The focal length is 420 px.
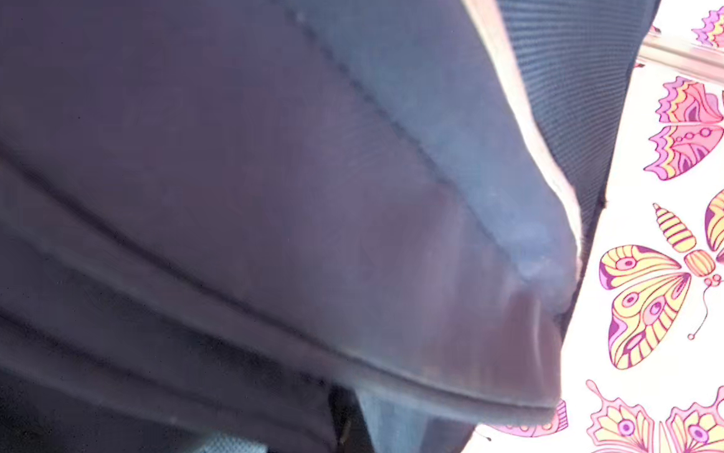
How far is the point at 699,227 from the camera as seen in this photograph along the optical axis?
670mm

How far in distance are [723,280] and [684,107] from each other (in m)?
0.25

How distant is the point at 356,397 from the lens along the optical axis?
9.2 cm

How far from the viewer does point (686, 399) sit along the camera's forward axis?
2.131 ft

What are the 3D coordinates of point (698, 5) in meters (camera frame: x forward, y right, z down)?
(0.602, 0.462, -0.289)

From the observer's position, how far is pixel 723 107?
0.68 meters

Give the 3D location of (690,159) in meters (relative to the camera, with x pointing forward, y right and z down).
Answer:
(0.686, 0.493, -0.099)

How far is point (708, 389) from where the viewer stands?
643 mm

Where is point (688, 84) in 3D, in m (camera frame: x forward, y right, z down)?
(0.701, 0.512, -0.215)

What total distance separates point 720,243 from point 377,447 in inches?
29.27

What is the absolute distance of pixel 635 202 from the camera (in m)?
0.70

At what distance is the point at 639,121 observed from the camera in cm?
71.9

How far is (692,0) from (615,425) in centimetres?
56.5

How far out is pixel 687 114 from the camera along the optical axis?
27.39 inches

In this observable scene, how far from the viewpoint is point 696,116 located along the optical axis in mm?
691
